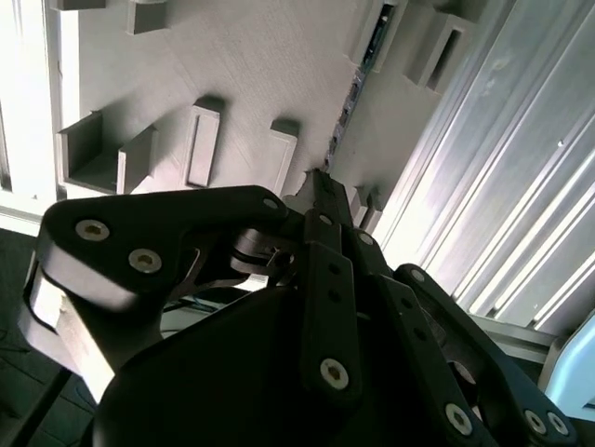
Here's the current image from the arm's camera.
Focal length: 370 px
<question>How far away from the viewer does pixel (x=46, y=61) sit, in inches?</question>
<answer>Close to 8.6 inches.</answer>
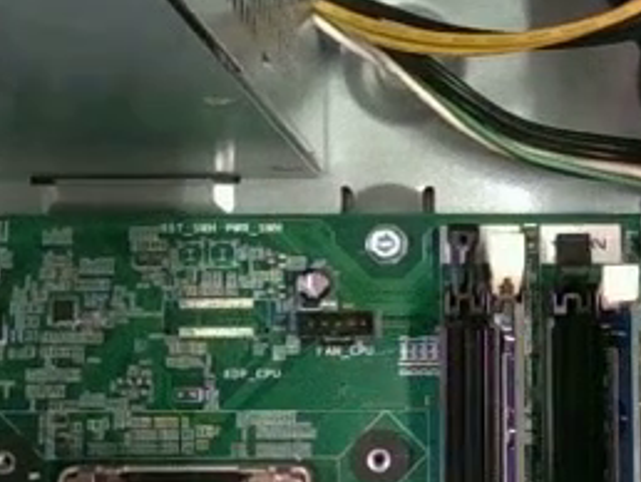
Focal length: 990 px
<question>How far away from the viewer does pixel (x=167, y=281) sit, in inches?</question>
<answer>Close to 8.1 inches.</answer>
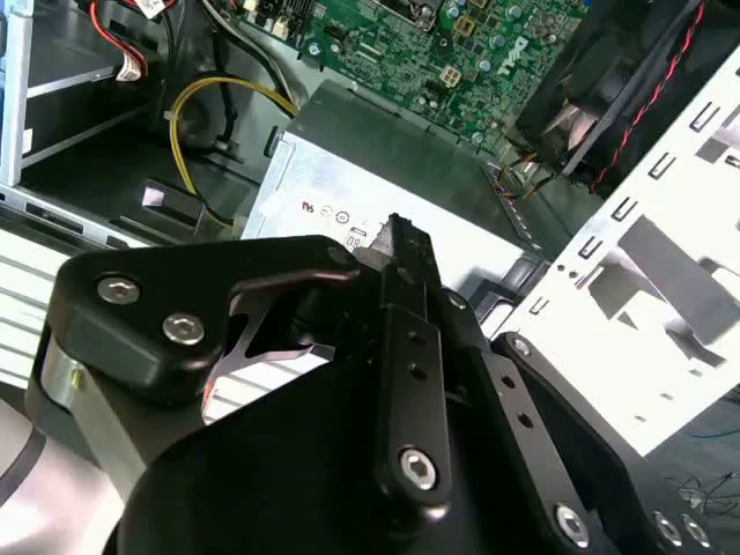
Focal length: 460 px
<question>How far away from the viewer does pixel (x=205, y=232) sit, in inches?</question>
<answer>Close to 10.7 inches.</answer>
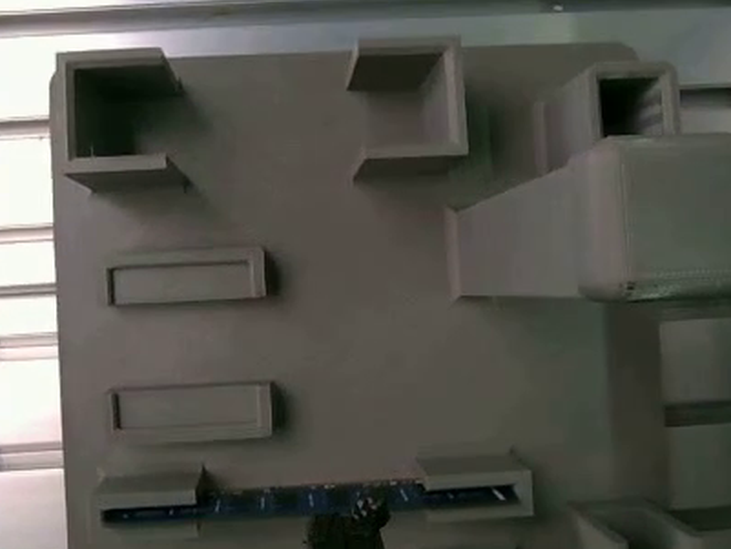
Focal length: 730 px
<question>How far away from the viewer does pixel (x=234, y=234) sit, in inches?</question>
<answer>Close to 10.0 inches.</answer>
